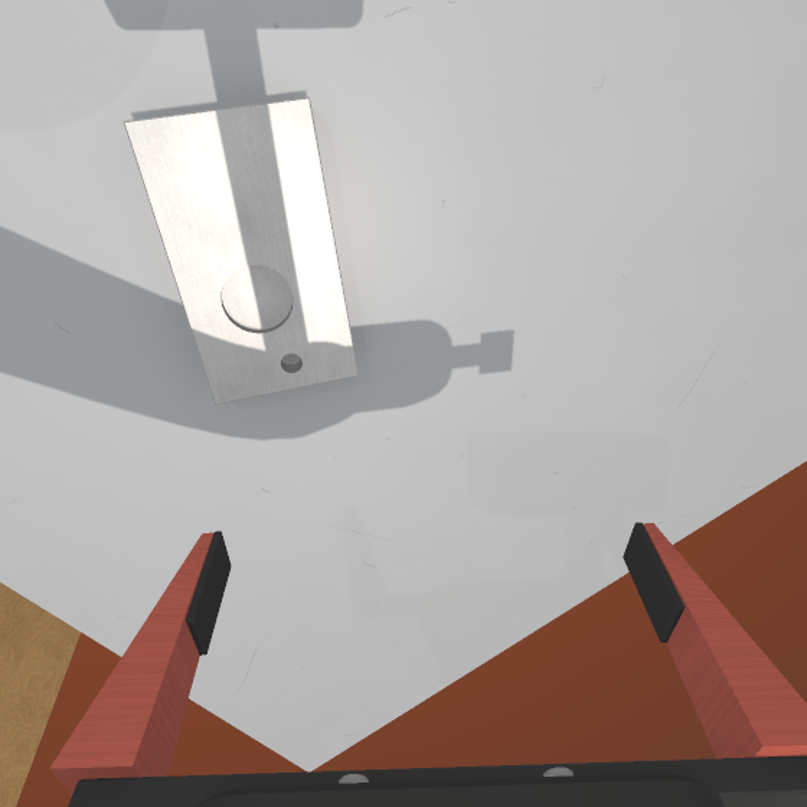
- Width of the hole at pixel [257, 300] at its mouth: 25 millimeters
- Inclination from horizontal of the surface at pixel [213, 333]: 0 degrees
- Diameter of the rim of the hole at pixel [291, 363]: 8 millimeters
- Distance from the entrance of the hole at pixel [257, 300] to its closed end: 4 millimeters
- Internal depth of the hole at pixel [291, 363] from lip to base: 9 millimeters
